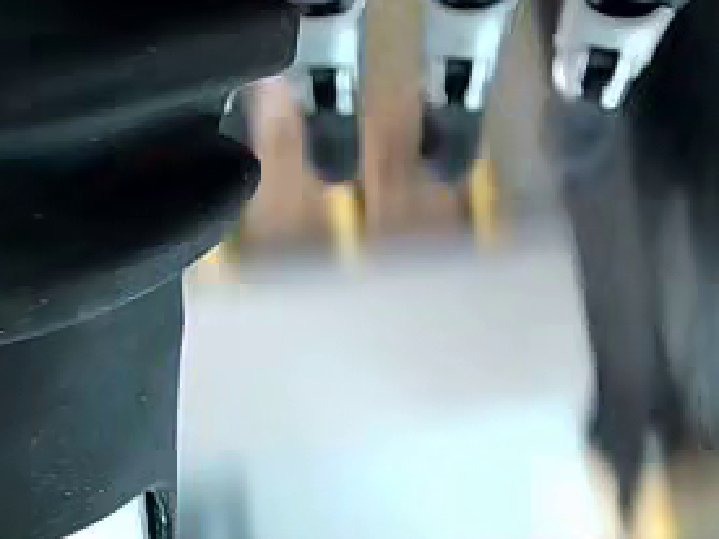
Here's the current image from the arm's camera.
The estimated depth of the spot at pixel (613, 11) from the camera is 163 mm.
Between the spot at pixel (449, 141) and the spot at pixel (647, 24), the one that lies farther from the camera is the spot at pixel (449, 141).
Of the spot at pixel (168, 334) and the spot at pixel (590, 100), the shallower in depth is the spot at pixel (168, 334).
